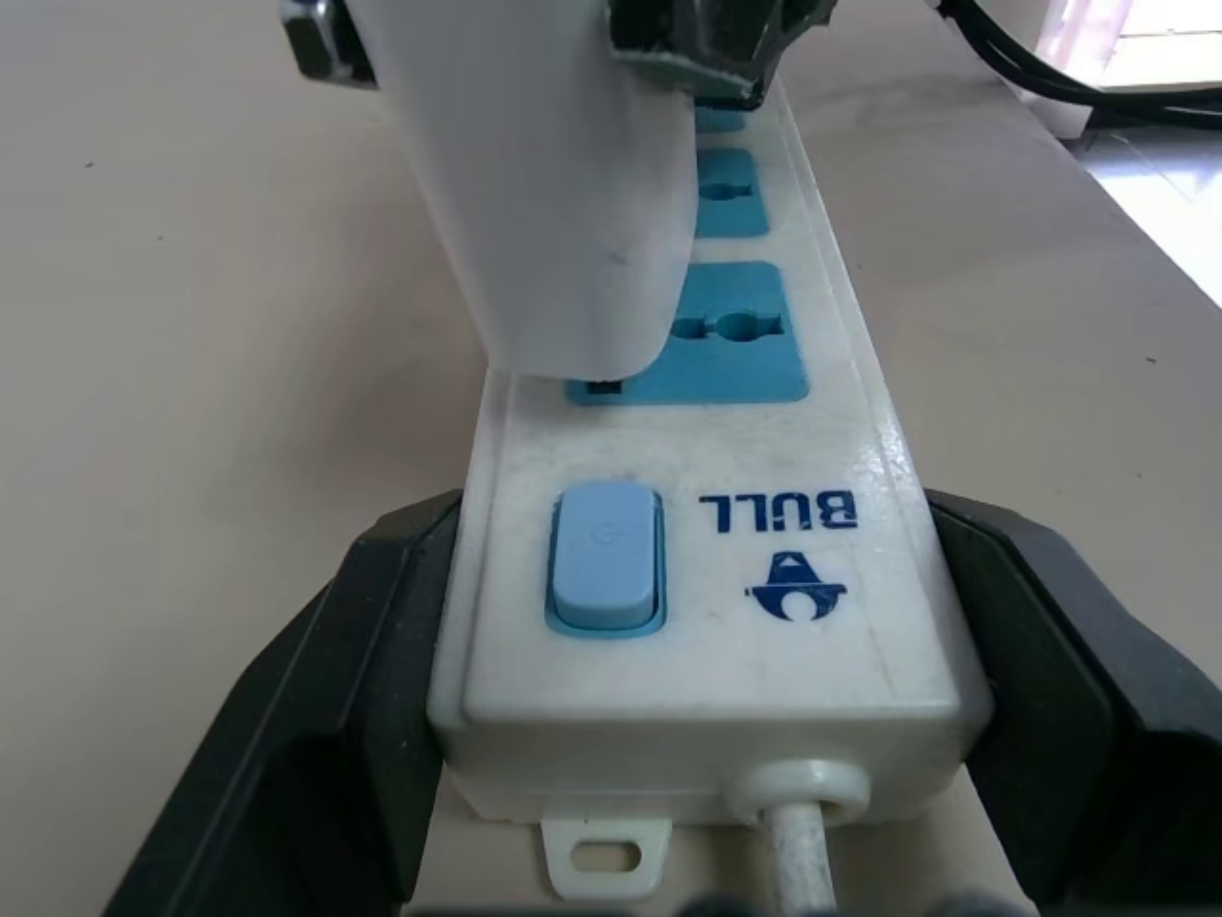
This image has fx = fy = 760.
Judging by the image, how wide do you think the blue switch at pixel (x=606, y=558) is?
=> 1.3 centimeters
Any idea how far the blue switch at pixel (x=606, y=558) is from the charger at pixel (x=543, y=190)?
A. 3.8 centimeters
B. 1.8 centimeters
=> A
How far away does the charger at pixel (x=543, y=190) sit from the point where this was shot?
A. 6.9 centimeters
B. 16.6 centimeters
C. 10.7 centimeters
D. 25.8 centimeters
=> A
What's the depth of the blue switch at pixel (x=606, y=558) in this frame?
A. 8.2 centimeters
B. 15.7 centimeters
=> A
